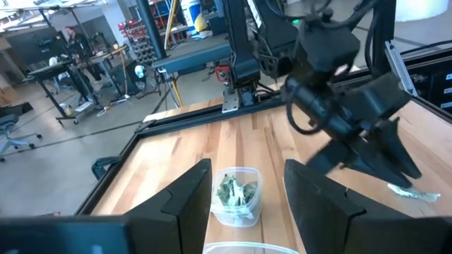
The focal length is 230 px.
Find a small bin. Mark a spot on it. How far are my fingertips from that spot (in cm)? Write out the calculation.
Where the fingertips would meet: pixel (249, 169), depth ≈ 11.0 cm
Small bin: pixel (241, 216), depth ≈ 33.1 cm
Forward = object depth - fingertip depth = 33.1 - 11.0 = 22.1 cm
Right of the fingertips ≈ 0.9 cm
Down from the fingertips ≈ 10.7 cm
Total distance = sqrt(forward^2 + right^2 + down^2) = sqrt(22.1^2 + 0.9^2 + 10.7^2) = 24.6 cm
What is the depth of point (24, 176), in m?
2.701
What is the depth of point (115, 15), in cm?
382.6
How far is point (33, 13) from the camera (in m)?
3.514
